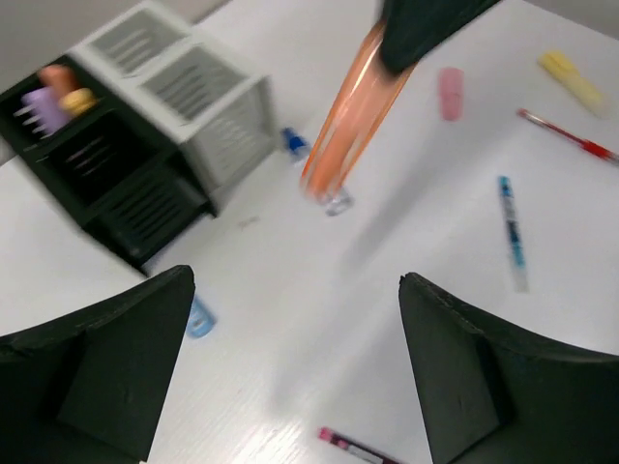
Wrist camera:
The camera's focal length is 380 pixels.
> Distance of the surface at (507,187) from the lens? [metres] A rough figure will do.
about 0.44 metres
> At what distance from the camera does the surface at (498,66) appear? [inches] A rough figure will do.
about 21 inches
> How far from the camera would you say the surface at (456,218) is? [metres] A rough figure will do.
about 0.43 metres
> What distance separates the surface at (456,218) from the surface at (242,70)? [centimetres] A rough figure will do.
about 28 centimetres
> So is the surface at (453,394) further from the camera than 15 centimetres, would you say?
no
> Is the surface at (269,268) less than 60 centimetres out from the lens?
yes
